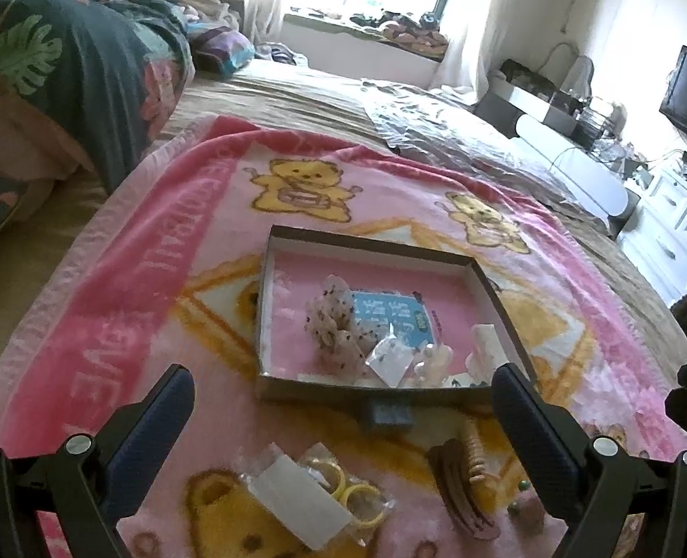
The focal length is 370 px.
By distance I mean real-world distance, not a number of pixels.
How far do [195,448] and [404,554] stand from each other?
185 mm

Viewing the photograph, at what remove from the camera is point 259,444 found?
10.73 inches

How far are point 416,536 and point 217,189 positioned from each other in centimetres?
53.1

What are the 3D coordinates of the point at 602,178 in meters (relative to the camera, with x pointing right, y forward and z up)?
(1.403, 1.565, 0.530)

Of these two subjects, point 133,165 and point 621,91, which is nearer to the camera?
point 133,165

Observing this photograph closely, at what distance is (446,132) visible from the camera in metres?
1.211

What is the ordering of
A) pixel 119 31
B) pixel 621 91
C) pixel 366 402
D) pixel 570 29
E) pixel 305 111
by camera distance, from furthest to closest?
pixel 570 29 → pixel 621 91 → pixel 305 111 → pixel 119 31 → pixel 366 402

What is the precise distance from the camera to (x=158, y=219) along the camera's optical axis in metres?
0.452

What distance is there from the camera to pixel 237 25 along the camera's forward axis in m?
1.836

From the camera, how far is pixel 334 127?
0.938m

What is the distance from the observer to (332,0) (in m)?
2.335

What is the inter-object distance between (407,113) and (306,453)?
1.294 m

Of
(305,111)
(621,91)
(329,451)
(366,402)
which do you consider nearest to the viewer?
(329,451)

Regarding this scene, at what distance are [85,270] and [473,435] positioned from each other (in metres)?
0.455

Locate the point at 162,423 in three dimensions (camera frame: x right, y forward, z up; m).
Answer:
(-0.050, 0.087, -0.040)

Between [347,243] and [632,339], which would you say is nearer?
[347,243]

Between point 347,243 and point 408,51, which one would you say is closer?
point 347,243

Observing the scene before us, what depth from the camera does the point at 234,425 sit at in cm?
28.0

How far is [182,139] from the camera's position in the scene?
593 millimetres

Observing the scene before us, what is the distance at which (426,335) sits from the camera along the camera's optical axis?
1.389 ft

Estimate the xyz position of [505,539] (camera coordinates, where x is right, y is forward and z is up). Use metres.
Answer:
(0.144, 0.242, -0.234)

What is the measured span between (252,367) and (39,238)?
0.362 m
